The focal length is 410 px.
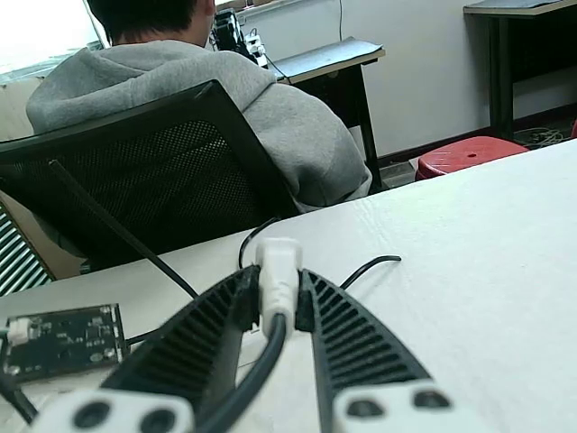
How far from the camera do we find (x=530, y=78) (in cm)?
195.1

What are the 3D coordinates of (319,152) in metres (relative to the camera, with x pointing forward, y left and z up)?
(0.542, -0.028, 0.087)

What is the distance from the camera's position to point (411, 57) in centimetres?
194.7

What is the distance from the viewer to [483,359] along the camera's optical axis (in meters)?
0.251

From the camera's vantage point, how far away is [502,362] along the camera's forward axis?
246mm

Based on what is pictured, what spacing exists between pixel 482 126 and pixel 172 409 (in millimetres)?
2334

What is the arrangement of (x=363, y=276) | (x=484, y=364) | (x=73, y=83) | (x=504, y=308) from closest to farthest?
(x=484, y=364)
(x=504, y=308)
(x=363, y=276)
(x=73, y=83)

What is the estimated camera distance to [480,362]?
250 millimetres

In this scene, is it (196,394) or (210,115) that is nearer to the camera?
(196,394)

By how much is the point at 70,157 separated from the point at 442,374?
0.445m

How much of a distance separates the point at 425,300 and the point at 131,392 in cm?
26.2

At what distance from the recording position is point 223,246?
1.512ft

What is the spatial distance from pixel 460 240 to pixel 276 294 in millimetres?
283

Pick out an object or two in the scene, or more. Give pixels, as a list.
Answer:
- white two-prong plug [277,265]

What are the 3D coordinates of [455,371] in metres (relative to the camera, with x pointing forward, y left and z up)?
(0.249, -0.096, -0.094)

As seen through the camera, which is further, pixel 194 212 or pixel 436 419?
pixel 194 212

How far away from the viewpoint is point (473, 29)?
74.79 inches

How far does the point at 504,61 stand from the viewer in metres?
1.840
